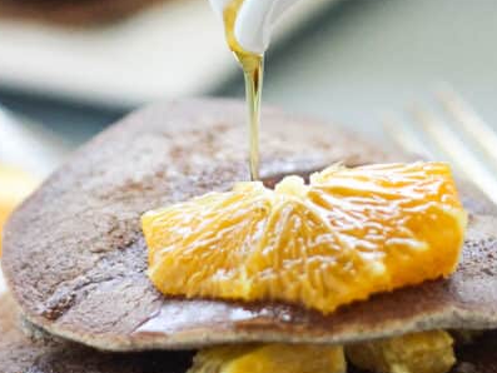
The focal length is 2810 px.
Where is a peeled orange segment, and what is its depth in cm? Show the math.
Pixel: (311, 235)
Endpoints: (150, 255), (466, 219)
Span in the image = sqrt((466 - 150)**2 + (255 - 219)**2) = 318 px
Real span ~ 5.4 cm
Depth = focal length * real span / span in the image = 2810 * 5.4 / 318 = 47.7 cm
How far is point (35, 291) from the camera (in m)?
0.495
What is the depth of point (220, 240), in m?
0.479
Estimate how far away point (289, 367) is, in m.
0.470
